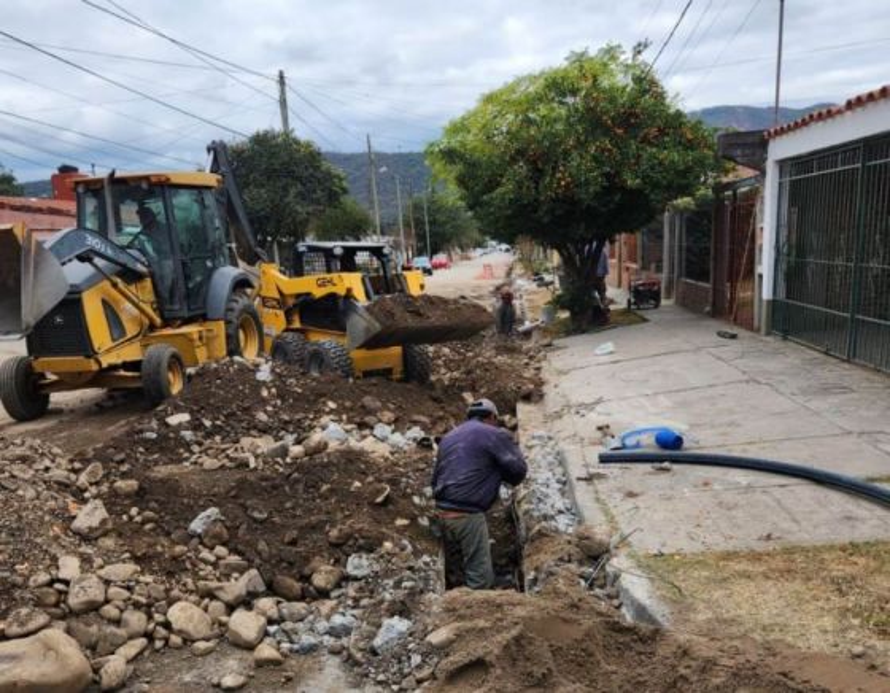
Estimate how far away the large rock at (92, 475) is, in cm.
599.2
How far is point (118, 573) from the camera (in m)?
4.719
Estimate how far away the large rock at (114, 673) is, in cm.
397.7
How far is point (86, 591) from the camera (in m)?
4.387
